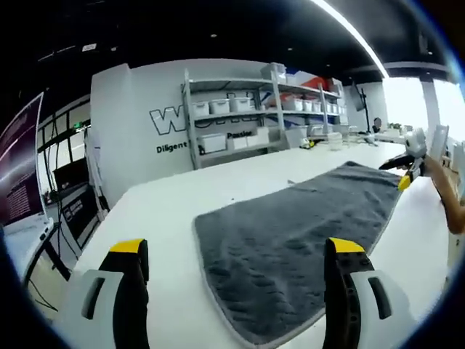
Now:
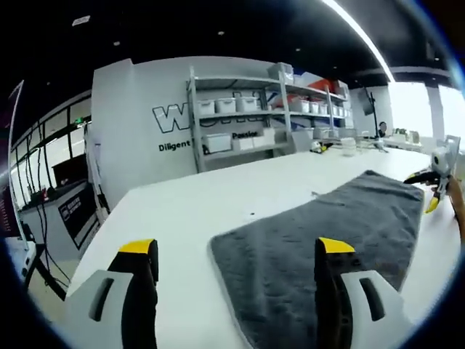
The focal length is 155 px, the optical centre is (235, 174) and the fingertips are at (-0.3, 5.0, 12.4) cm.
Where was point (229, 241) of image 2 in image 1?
[209, 219]
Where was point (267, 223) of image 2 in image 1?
[243, 205]
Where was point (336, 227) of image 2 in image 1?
[305, 209]
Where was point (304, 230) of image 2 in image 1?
[274, 210]
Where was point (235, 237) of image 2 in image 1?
[214, 215]
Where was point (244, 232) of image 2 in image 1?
[223, 212]
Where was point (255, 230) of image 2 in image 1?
[232, 210]
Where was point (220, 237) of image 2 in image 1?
[203, 216]
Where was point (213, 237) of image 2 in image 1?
[197, 215]
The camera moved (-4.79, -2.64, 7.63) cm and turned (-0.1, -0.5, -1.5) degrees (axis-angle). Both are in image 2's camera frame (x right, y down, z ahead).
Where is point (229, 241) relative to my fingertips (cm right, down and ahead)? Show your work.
Same point in image 1: (209, 219)
Lens distortion: too large to triangulate
Depth by eye ≈ 27.7 cm
Right of the camera ≈ -1.2 cm
Down from the camera ≈ 12.9 cm
From the fingertips = (right, down, depth) - fingertips = (-1.2, 12.9, 27.7) - (-0.3, 5.0, 12.4) = (-0.9, 7.9, 15.3) cm
Would closing now pinch that exact spot? no
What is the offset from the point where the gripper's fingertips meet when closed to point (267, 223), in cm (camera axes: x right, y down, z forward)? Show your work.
Same point in image 1: (243, 205)
Lens distortion: too large to triangulate
Depth by eye ≈ 32.4 cm
Right of the camera ≈ 7.1 cm
Down from the camera ≈ 10.9 cm
From the fingertips = (right, down, depth) - fingertips = (7.1, 10.9, 32.4) - (-0.3, 5.0, 12.4) = (7.4, 5.9, 20.0) cm
Would closing now pinch that exact spot? no
